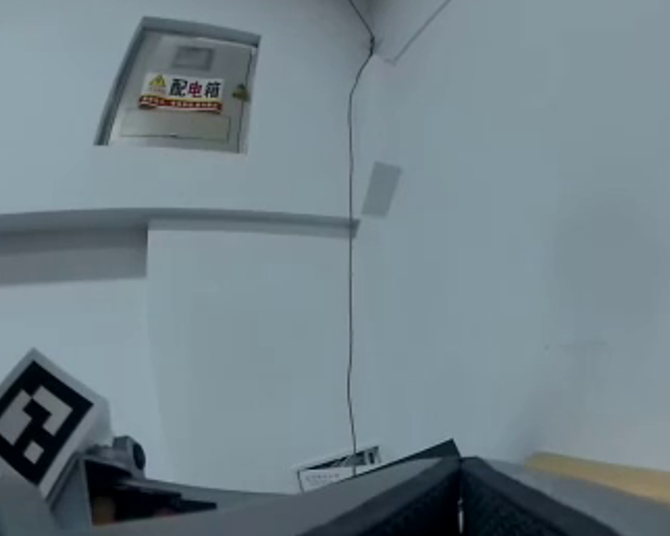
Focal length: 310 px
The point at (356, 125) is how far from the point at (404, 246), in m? 0.503 m
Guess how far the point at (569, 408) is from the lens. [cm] 45.1 cm
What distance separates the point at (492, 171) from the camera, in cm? 67.5 cm
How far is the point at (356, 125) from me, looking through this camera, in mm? 1163 mm
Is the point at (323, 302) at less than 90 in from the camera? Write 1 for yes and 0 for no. 1
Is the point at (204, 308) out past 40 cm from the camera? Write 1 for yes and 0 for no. 1
